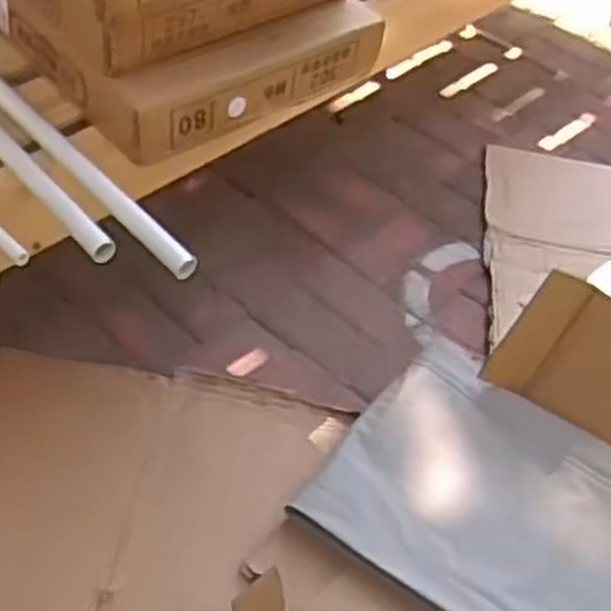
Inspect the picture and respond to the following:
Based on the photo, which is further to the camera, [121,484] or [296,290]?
[296,290]

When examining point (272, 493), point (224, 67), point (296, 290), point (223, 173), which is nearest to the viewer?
point (224, 67)

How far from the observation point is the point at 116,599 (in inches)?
42.80

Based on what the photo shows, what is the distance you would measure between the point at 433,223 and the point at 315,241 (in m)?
0.223

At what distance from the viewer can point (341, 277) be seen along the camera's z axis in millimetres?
1611

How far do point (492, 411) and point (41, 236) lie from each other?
0.659m

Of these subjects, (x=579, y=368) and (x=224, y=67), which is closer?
(x=224, y=67)

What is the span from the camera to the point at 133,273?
1.490m

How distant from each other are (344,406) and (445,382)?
15.0cm

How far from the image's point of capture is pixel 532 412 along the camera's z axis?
1336mm

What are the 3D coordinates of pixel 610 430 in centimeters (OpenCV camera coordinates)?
(41.5, 17.3, 132.2)

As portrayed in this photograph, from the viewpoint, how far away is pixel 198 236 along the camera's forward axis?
164.9 centimetres

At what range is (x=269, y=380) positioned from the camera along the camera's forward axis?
1.400 meters

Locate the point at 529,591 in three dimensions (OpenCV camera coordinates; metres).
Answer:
(0.268, 0.346, 1.150)

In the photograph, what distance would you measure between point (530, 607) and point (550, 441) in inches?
9.78

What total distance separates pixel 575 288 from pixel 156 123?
614 millimetres

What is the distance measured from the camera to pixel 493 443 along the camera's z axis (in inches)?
50.73

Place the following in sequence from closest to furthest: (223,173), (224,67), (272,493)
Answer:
(224,67) → (272,493) → (223,173)

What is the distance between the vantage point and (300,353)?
146.5 cm

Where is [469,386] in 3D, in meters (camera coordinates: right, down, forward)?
(0.228, 0.115, 1.341)

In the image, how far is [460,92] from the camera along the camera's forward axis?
2.049 metres

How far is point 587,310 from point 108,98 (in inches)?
27.28

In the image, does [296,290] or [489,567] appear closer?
[489,567]
